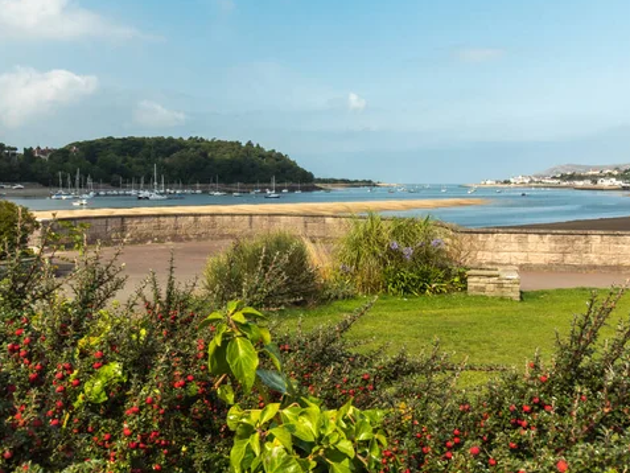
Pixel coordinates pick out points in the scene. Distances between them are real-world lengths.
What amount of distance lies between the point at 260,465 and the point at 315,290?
8338 mm

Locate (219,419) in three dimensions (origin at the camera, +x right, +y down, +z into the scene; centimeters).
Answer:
(-39, 76, 229)

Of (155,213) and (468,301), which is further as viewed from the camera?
(155,213)

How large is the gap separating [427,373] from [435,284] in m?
7.94

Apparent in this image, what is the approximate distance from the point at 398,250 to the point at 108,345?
9.42 m

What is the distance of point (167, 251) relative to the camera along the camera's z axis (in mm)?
16794

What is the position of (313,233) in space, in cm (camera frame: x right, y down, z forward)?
(-4, -12, 1932)

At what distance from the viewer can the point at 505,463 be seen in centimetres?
167

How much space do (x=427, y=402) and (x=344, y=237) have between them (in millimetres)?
9431

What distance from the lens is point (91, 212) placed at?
2202 centimetres

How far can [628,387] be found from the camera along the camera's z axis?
6.03 feet

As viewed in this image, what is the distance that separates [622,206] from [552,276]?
2556 inches

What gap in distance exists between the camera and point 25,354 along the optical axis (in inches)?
71.4

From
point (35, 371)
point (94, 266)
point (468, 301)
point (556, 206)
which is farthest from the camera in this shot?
point (556, 206)

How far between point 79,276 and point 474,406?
1786 millimetres

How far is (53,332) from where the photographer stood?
212 cm

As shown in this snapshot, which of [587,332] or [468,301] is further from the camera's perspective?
[468,301]

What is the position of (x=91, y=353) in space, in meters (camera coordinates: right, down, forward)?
(-0.87, 0.46, 2.17)

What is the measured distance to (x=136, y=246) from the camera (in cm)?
1806

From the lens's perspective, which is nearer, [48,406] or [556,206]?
[48,406]

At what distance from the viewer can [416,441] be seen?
6.75 ft

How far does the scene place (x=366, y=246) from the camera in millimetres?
11383

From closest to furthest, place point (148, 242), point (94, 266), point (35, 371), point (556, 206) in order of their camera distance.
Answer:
1. point (35, 371)
2. point (94, 266)
3. point (148, 242)
4. point (556, 206)
